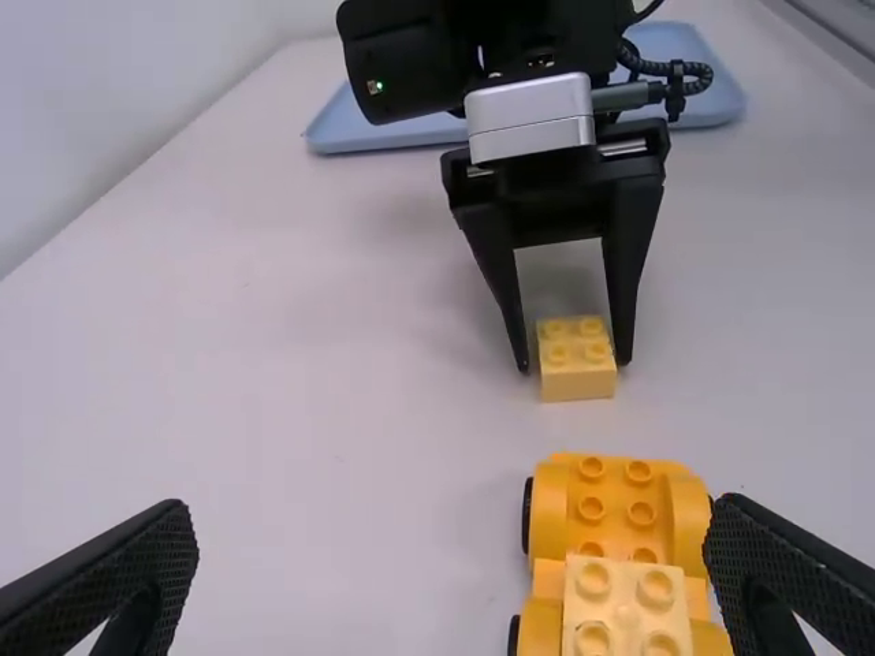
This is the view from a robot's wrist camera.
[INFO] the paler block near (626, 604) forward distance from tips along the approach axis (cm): 2.4
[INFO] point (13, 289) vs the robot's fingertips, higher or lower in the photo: higher
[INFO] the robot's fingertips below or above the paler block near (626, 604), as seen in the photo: above
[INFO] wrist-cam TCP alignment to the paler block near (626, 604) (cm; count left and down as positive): (-4.6, +5.3)
